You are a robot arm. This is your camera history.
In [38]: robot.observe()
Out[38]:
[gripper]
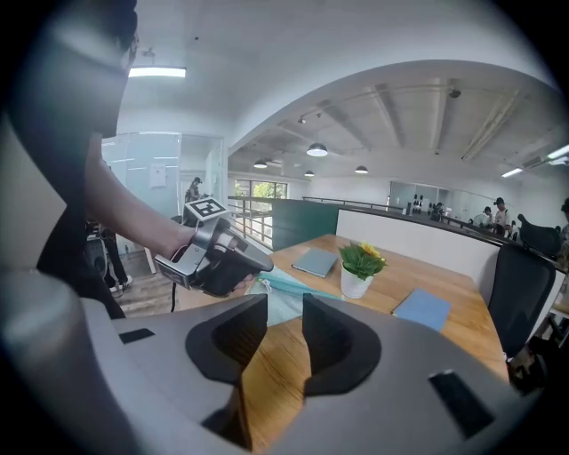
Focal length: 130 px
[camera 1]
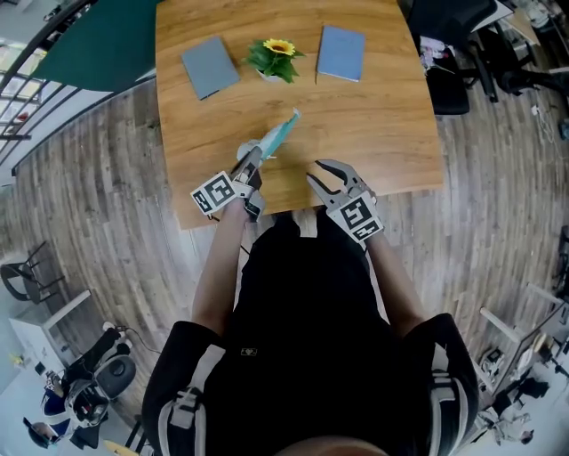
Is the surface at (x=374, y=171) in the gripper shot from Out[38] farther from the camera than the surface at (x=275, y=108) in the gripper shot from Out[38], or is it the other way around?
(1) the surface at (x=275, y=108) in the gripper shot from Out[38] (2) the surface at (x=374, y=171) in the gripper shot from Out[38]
2

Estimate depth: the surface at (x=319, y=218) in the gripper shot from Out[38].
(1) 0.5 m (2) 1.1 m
2

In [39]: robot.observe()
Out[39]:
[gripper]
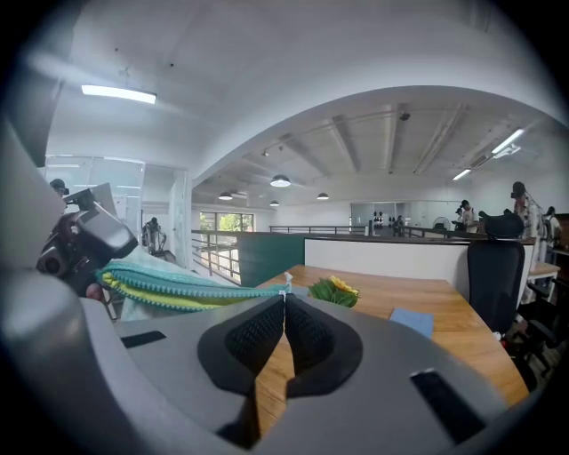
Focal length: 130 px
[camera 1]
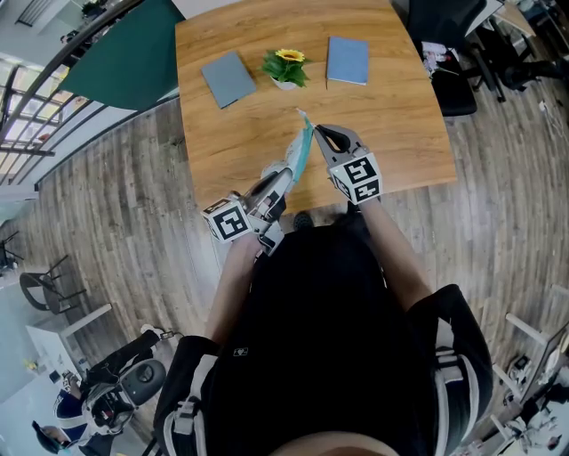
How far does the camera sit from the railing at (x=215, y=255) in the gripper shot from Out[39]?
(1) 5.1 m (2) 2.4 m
2

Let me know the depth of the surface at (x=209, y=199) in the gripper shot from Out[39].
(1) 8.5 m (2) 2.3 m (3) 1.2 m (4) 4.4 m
4

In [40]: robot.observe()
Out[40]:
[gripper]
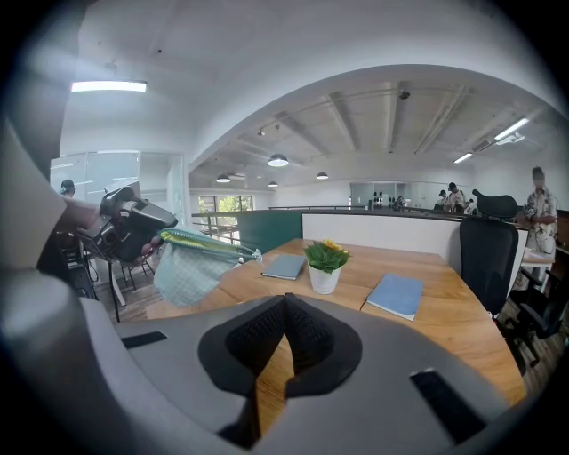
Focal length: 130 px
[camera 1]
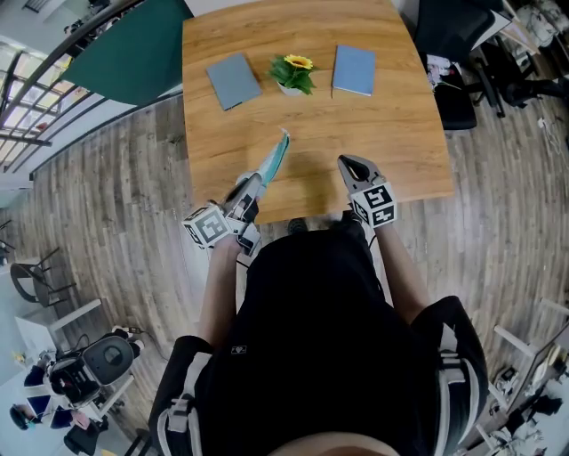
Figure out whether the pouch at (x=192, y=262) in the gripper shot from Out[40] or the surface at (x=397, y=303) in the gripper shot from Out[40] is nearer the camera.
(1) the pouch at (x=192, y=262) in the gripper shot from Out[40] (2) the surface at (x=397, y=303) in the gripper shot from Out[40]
1

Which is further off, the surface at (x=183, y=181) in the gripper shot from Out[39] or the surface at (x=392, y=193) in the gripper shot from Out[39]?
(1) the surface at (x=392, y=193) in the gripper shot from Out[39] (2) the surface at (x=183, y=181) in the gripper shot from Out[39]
1

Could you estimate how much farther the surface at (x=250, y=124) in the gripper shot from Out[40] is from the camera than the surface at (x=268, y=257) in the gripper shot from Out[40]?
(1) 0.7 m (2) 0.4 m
1

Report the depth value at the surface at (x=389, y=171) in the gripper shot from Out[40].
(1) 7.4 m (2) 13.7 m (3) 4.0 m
3

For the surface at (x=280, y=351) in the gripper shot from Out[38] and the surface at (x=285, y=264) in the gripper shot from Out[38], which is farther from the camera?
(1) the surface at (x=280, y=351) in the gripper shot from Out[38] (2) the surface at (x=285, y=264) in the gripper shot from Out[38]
2

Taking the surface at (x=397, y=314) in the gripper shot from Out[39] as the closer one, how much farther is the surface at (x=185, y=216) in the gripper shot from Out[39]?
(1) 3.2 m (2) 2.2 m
2

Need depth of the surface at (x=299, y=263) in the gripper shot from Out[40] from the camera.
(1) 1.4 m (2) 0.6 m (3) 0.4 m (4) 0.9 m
2

